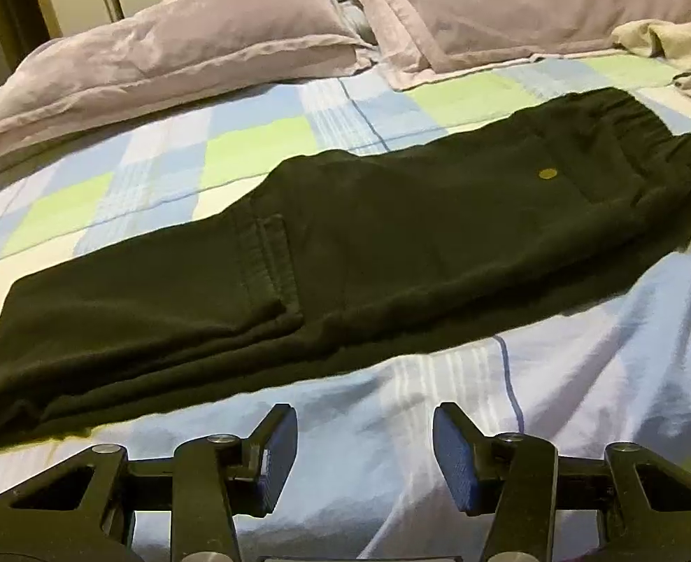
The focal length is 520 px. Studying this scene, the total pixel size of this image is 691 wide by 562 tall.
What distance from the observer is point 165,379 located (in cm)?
29.0

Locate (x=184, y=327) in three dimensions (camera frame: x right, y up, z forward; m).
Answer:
(-0.103, -0.029, 0.322)

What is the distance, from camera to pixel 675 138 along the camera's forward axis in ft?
1.070

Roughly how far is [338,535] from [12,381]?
0.739 feet

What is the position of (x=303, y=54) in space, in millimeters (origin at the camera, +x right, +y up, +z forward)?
(-68, 361, 783)

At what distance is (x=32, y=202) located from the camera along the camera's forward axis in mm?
693

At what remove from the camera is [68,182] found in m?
0.713

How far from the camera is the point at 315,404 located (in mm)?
267

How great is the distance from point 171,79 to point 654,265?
0.760m

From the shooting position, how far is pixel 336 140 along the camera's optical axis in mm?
606

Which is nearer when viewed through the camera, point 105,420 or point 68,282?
point 105,420

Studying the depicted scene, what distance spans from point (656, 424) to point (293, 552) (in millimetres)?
190

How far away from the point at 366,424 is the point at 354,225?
16.1 cm

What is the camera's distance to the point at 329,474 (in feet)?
0.783

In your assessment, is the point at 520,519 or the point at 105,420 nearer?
the point at 520,519

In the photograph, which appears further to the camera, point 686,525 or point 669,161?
point 669,161

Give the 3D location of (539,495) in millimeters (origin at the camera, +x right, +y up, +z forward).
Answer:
(30, -33, 72)

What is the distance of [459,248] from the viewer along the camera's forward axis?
326 mm

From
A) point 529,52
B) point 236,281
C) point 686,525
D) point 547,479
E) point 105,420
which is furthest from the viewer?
point 529,52

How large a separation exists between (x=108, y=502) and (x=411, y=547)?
185 mm

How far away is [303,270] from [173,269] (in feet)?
0.339

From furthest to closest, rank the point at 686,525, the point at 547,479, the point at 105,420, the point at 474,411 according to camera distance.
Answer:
the point at 105,420
the point at 474,411
the point at 547,479
the point at 686,525

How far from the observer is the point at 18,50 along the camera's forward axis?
94.80 inches
